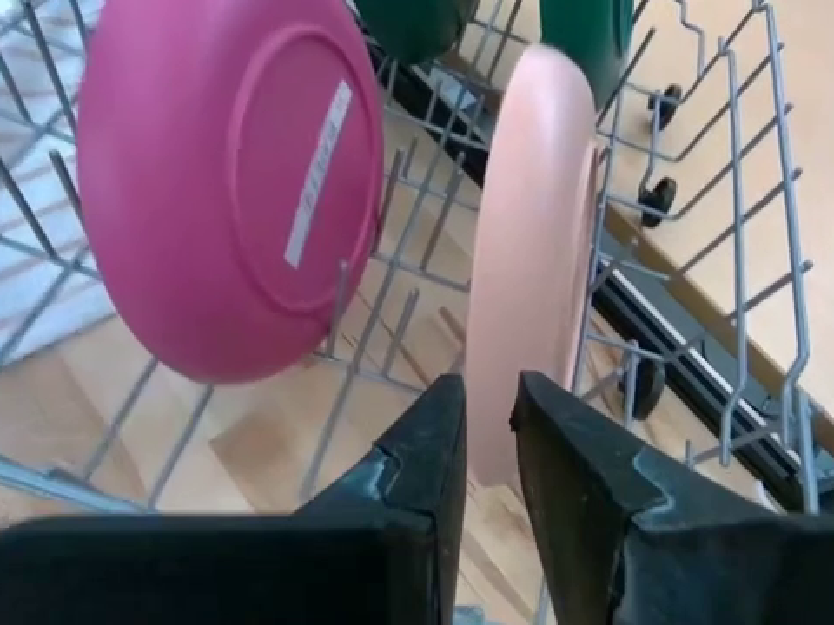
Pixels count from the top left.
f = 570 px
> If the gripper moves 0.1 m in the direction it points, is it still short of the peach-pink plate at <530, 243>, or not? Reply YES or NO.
NO
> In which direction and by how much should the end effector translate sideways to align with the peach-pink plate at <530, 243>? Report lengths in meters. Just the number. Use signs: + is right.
0.016
